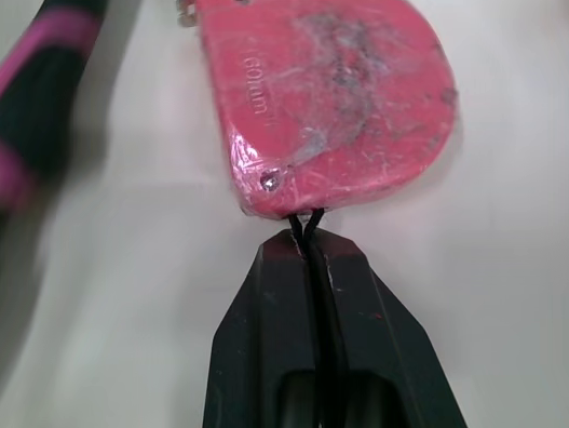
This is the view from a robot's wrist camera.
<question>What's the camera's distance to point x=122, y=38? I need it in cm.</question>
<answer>10.1</answer>
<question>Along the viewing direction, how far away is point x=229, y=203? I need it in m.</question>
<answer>0.098</answer>
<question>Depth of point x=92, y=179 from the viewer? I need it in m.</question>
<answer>0.094</answer>
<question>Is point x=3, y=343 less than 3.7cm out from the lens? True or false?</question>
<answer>false</answer>
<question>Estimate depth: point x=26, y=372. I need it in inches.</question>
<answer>3.3</answer>
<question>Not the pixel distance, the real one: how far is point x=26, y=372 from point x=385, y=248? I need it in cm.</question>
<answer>8.2</answer>
